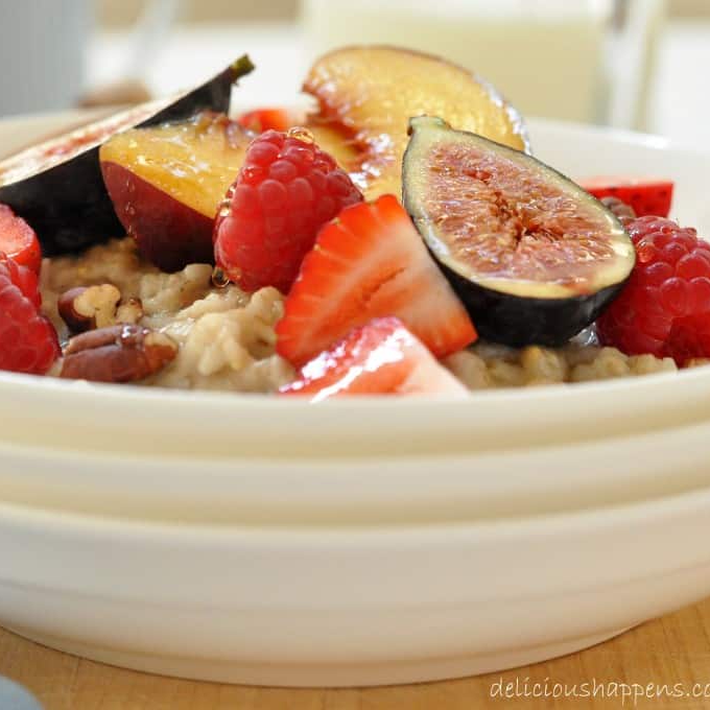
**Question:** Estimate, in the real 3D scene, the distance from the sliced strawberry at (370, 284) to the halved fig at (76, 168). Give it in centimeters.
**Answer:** Straight line: 8.5 centimeters.

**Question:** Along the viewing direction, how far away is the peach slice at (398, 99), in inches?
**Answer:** About 17.0 inches from the camera.

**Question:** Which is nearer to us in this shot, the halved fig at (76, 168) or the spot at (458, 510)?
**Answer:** The spot at (458, 510) is closer to the camera.

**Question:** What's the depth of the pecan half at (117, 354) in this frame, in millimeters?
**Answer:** Depth: 338 millimeters.

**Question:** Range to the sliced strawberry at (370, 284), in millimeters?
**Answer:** The depth is 335 millimeters.

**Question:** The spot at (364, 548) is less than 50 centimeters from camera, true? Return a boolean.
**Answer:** true

